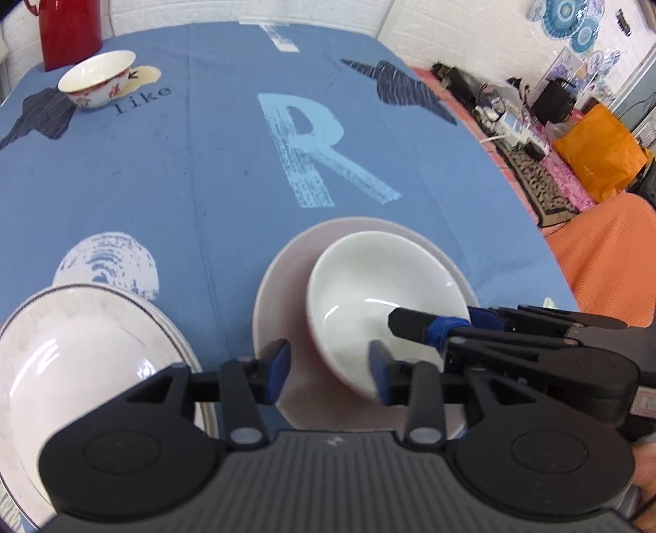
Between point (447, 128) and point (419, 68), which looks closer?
point (447, 128)

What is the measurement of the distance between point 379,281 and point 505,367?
0.297ft

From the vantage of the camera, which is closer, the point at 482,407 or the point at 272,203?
the point at 482,407

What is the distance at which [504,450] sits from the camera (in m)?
0.050

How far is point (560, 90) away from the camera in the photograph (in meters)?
0.915

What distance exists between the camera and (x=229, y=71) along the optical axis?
362 mm

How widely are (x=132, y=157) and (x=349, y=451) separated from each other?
0.324 m

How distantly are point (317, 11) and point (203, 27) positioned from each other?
10.73 inches

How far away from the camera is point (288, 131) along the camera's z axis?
0.321 meters

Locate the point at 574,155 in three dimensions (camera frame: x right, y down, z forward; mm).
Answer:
(887, -440, 834)

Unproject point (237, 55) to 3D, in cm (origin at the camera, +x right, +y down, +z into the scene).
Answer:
(-16.7, -35.8, 39.3)

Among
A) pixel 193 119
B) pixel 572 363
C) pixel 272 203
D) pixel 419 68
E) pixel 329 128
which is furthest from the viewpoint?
pixel 419 68

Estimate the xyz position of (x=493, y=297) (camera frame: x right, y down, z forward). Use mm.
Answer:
(166, 27, 298)

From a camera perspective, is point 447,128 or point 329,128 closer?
point 329,128

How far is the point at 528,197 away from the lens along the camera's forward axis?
0.604 m

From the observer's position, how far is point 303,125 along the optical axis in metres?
0.336

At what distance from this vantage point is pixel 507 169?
626mm

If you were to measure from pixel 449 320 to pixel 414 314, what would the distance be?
20mm

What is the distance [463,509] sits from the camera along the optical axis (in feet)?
0.124

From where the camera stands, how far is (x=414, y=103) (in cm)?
45.6

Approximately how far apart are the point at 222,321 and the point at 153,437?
0.528ft

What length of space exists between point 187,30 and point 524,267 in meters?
0.739

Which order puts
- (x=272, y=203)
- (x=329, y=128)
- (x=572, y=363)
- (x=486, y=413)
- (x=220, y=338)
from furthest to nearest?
(x=329, y=128)
(x=272, y=203)
(x=220, y=338)
(x=572, y=363)
(x=486, y=413)
